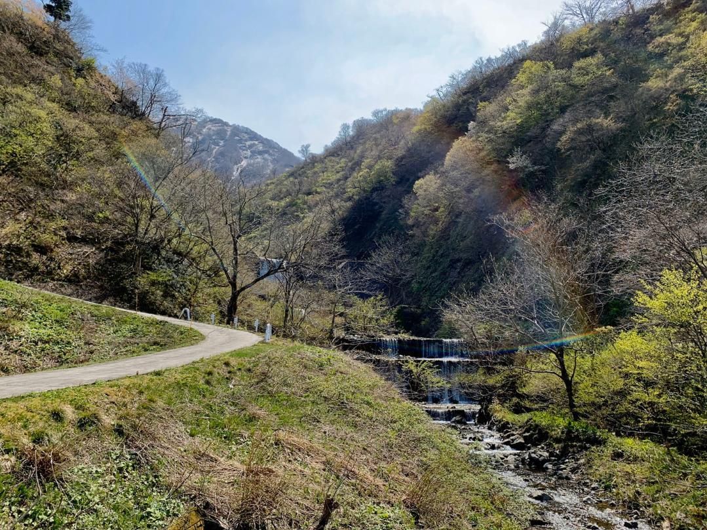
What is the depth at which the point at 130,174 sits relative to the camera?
946 inches

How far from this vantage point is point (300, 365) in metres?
12.1

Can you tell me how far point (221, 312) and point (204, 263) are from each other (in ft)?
13.9

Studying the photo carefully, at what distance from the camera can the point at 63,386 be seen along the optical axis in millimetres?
6527

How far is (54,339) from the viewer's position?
415 inches

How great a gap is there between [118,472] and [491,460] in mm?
12040

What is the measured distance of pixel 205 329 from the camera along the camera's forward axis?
1672cm

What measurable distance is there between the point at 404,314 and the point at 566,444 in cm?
2615

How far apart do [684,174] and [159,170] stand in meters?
28.2

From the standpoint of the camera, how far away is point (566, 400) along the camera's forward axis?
15.3 m

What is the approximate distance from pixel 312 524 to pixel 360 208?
59479 mm

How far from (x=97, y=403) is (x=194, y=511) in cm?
224

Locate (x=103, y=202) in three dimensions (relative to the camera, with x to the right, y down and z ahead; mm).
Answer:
(-15386, -3879, 23182)

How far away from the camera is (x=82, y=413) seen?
5.25m

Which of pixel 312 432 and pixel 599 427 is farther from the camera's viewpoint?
pixel 599 427

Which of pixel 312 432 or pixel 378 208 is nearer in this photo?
pixel 312 432

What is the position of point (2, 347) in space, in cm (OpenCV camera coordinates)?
(-844, 198, 904)

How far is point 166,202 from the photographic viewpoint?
23.6 m

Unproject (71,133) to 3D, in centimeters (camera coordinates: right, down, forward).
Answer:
(-1864, -867, 2489)

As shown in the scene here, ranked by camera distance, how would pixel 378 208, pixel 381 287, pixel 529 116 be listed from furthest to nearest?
pixel 378 208 → pixel 381 287 → pixel 529 116

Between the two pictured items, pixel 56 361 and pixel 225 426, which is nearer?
pixel 225 426

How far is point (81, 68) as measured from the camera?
34358 mm

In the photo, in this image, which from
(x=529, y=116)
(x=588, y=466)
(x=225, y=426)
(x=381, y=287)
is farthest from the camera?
(x=381, y=287)
